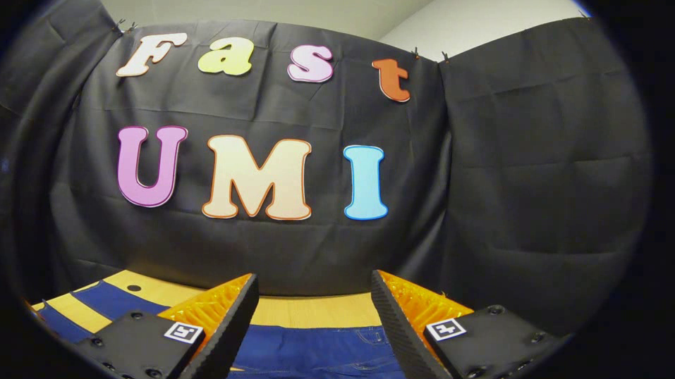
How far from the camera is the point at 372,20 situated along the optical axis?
1455mm

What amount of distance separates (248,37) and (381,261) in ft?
3.734

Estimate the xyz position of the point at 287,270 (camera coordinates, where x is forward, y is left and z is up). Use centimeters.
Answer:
(69.2, 16.0, -30.7)

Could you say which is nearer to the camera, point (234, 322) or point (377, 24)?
point (234, 322)

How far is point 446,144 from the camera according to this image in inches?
38.56

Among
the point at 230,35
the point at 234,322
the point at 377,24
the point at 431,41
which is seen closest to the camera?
the point at 234,322

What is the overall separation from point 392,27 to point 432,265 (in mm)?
2172

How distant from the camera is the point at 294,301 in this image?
2.273 feet

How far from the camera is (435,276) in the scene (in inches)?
38.05

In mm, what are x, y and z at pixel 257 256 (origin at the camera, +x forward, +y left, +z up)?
(654, 249, -247)

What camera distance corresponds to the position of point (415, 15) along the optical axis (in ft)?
3.962

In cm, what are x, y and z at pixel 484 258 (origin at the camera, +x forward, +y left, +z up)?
(80.0, -65.5, -35.8)

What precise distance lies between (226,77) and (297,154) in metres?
0.404

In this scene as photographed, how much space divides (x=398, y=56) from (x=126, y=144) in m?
1.232

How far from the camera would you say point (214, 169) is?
23.53 inches

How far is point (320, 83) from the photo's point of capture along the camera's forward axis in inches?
29.25

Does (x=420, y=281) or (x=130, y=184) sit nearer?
(x=130, y=184)

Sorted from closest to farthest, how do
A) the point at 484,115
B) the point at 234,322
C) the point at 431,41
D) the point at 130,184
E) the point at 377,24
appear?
1. the point at 234,322
2. the point at 130,184
3. the point at 484,115
4. the point at 431,41
5. the point at 377,24

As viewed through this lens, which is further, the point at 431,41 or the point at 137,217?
the point at 431,41

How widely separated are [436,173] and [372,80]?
54.5 centimetres

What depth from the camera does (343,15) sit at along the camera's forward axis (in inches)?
54.71

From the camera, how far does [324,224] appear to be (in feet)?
2.404

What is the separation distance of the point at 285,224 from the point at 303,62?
67.7 centimetres
